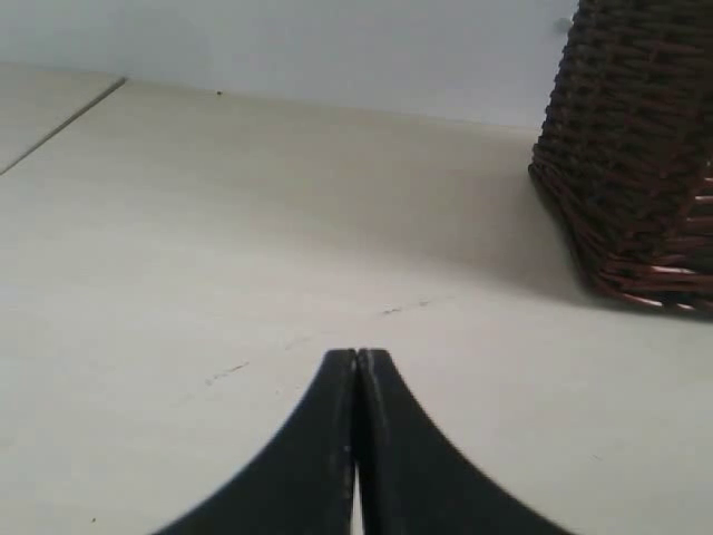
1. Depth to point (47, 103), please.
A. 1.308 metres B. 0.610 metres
B. 0.610 metres
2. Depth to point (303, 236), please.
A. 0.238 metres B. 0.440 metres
B. 0.440 metres
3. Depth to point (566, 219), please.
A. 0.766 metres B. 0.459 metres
B. 0.459 metres
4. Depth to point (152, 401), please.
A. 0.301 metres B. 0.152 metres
A. 0.301 metres
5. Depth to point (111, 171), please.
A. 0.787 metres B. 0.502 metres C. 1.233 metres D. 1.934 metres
B. 0.502 metres
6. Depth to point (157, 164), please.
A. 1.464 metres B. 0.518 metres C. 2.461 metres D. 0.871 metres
B. 0.518 metres
